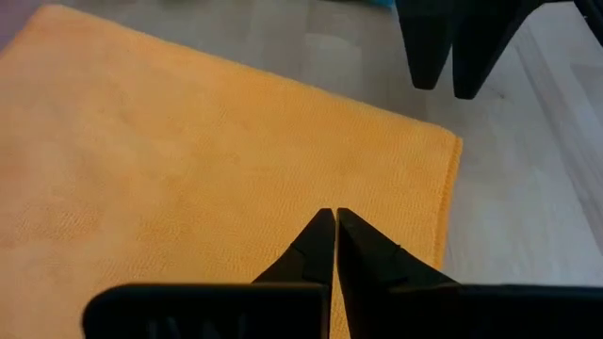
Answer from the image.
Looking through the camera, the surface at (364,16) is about 10.8 inches away.
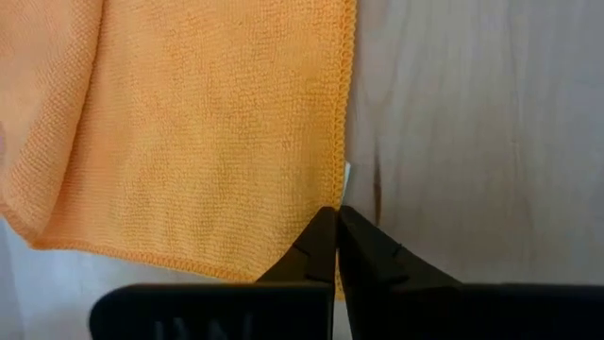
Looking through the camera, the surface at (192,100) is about 5.0 inches away.
